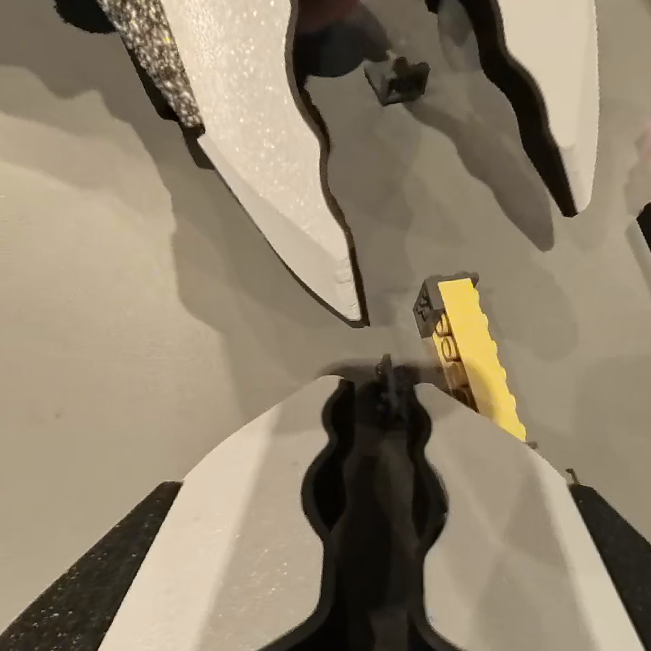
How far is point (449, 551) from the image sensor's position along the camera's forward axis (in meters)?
0.076

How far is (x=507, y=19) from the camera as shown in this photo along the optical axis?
0.448 feet

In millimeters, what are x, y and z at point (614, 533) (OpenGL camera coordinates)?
(43, -31, -77)

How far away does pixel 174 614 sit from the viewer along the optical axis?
0.069 metres

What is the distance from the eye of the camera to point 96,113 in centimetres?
20.0

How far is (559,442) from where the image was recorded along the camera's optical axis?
0.153 meters

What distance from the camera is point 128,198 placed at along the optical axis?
18.5 cm

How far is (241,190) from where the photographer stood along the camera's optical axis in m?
0.143

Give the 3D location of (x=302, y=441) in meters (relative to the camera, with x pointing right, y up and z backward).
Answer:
(-0.003, -0.022, -0.102)

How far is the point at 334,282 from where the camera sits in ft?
0.485

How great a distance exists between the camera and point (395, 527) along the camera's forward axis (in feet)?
0.458

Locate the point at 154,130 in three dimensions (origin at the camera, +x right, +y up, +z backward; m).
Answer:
(-0.051, 0.057, -0.198)
